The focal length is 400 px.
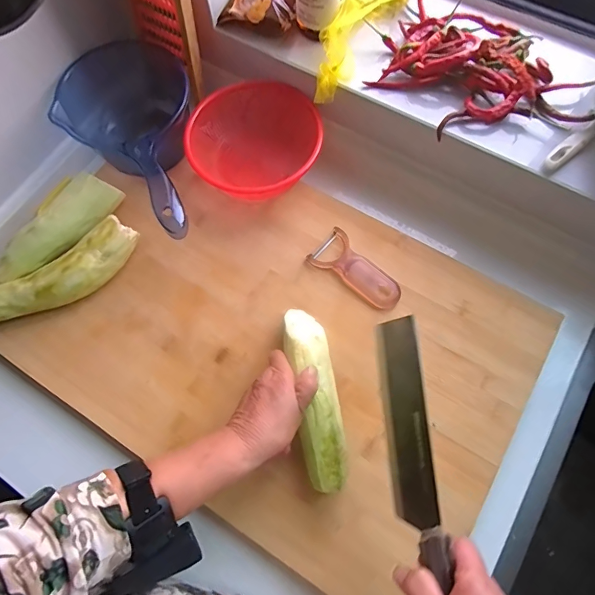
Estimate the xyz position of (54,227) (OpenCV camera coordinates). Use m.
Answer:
(-0.302, -0.087, 0.497)

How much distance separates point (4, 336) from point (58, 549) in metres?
0.323

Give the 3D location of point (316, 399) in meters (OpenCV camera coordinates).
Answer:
(0.019, 0.104, 0.406)

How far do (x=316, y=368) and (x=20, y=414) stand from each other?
19.26 inches

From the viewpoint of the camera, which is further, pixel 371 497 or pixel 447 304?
pixel 447 304

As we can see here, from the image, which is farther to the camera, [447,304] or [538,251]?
[538,251]

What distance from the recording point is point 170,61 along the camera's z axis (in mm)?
582

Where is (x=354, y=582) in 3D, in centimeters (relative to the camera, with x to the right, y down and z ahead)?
(5.8, 28.9, 40.5)

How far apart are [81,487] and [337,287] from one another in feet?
1.101

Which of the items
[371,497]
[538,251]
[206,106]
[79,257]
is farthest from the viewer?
[538,251]

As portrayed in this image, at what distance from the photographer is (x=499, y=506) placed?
0.453m

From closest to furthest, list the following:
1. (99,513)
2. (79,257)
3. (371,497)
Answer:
1. (99,513)
2. (371,497)
3. (79,257)

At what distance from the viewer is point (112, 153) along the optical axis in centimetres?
53.4

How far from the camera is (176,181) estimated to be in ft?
1.855

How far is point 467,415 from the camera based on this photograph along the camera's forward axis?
0.451 metres

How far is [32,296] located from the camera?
1.562 feet

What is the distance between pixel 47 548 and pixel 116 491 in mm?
53

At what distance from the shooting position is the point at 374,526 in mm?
414

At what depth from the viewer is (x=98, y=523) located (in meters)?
0.294

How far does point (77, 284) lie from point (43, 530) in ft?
0.925

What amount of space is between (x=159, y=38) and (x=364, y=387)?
0.517 metres

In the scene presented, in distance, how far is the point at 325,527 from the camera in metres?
0.422

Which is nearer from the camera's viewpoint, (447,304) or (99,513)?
(99,513)
